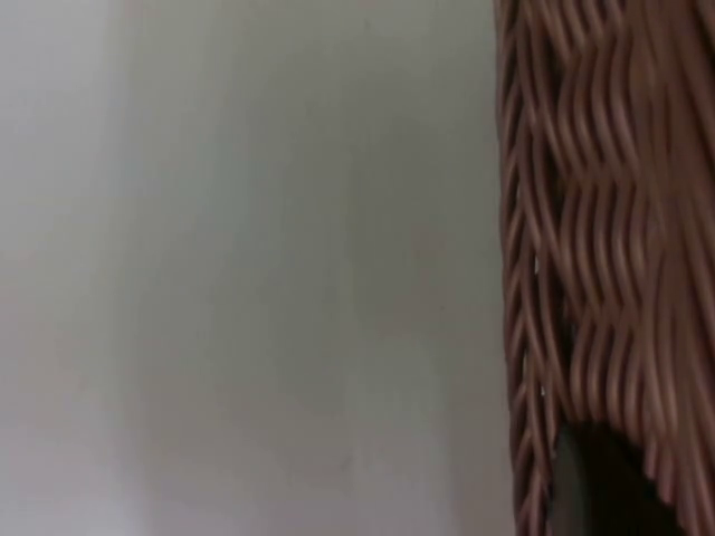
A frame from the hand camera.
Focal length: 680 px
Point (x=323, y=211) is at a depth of 0.192 meters.
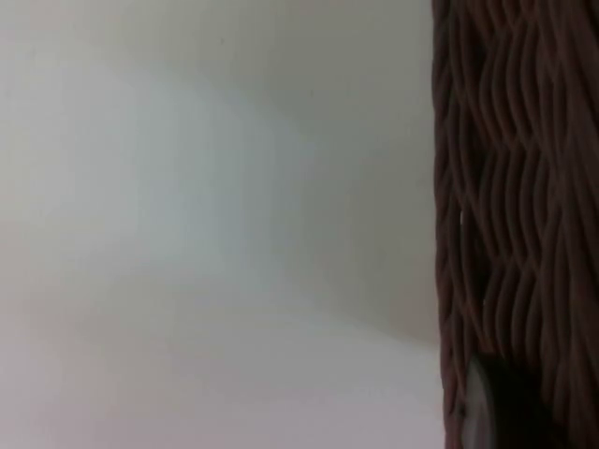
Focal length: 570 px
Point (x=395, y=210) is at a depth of 0.273 meters.
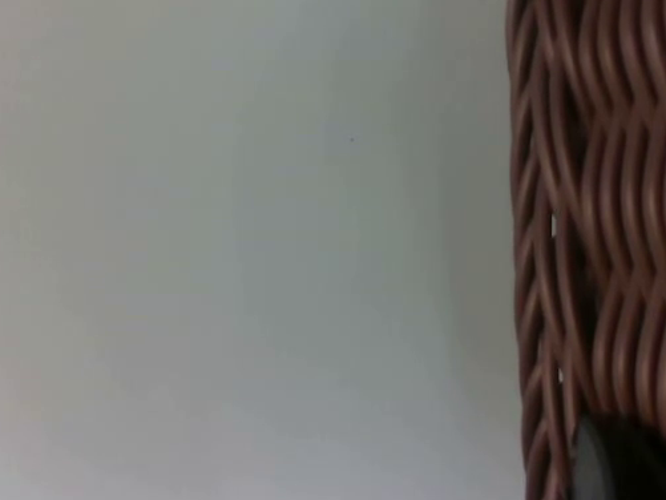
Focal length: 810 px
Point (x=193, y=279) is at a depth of 0.273 meters.
